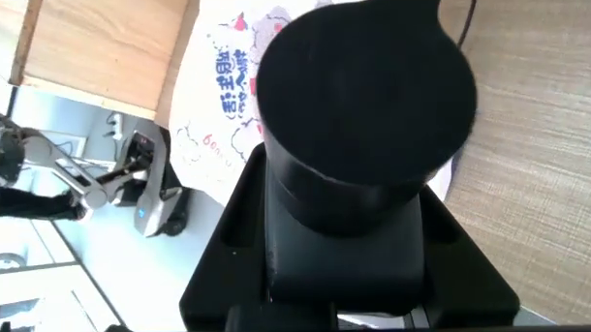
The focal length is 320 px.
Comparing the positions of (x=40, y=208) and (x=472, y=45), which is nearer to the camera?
(x=472, y=45)

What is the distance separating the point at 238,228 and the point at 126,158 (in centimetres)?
190.3

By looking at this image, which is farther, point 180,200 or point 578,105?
point 180,200

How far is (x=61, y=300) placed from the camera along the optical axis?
96.56 inches

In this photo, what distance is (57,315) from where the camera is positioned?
2442mm

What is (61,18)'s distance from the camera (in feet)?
1.860

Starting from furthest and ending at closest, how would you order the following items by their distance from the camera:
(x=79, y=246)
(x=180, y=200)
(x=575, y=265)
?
(x=79, y=246) → (x=180, y=200) → (x=575, y=265)

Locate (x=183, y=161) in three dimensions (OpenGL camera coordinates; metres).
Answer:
(-0.141, 0.007, -0.397)

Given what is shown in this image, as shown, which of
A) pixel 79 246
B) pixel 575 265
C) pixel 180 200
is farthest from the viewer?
pixel 79 246

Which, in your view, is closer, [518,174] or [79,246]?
[518,174]

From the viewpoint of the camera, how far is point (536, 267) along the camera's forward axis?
29.8cm

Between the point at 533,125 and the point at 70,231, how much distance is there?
3.430 metres

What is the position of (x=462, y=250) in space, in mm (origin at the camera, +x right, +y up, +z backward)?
(44, -22, -82)

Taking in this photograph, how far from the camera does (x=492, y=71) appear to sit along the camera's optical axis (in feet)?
1.101

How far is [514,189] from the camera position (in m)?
0.314

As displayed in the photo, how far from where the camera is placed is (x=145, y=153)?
1700 mm

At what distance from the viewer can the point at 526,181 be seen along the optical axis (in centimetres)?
30.9

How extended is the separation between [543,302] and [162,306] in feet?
6.581

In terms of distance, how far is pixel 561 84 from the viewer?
0.300 meters

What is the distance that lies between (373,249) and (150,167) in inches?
70.95

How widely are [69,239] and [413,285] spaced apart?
11.418 feet

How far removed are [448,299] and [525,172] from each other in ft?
1.018

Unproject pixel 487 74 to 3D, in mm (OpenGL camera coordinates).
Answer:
(210, 101, -338)
